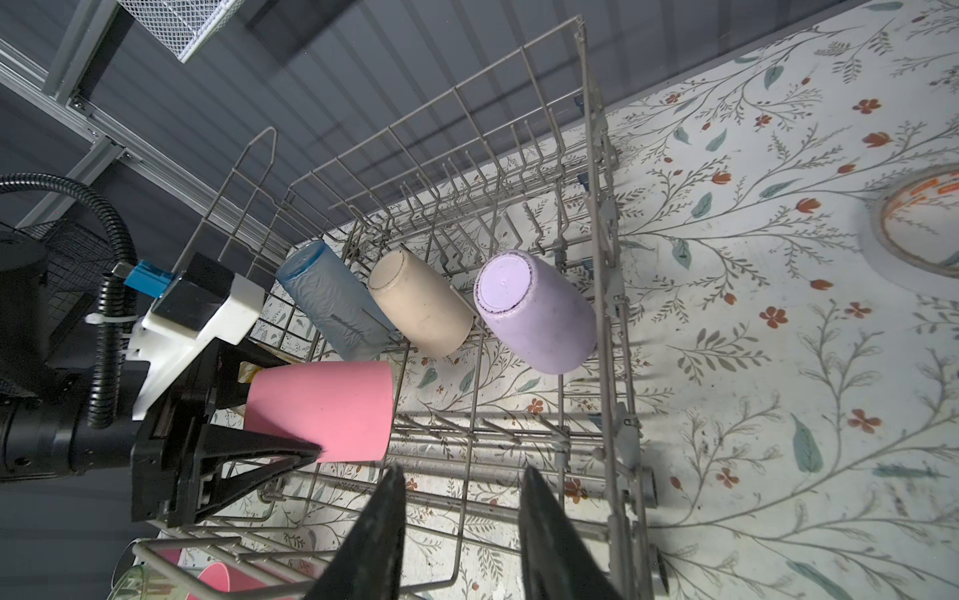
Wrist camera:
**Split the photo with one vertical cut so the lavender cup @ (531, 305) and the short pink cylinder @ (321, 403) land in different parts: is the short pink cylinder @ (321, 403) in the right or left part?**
left

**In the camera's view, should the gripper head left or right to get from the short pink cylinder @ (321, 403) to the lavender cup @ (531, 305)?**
right

